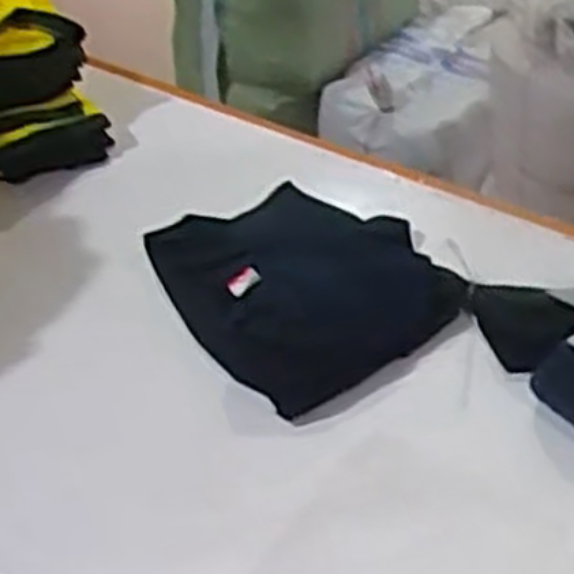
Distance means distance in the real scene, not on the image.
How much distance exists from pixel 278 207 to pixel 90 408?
32.5cm

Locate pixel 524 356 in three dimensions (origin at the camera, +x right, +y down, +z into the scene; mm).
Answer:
(232, 67, 1021)

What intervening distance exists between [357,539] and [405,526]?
0.141ft

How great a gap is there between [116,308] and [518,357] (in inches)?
16.43

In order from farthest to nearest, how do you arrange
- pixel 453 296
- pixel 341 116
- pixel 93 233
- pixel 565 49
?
pixel 341 116, pixel 565 49, pixel 93 233, pixel 453 296

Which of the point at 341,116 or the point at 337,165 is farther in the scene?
the point at 341,116

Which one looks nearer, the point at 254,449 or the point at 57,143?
the point at 254,449

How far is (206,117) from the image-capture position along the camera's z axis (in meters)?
1.36

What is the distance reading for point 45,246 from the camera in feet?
4.00

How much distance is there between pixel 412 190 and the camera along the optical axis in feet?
4.11

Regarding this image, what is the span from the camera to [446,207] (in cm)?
122.4

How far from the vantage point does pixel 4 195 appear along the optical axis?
125.6cm

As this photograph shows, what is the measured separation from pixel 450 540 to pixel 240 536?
18.1 cm

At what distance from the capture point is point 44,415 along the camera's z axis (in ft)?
3.37

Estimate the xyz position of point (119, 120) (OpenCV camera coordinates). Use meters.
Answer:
(-0.212, -0.211, 1.414)

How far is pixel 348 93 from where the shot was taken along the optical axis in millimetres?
2013

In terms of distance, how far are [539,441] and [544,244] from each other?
27.1 centimetres

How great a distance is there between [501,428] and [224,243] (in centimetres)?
38.3

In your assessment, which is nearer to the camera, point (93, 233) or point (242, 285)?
point (242, 285)

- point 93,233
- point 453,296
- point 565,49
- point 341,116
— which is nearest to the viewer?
point 453,296

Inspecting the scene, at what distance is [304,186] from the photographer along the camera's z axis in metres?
1.24

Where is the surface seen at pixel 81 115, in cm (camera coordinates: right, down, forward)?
(-23.4, -19.5, 127.2)

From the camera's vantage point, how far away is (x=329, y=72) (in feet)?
7.40
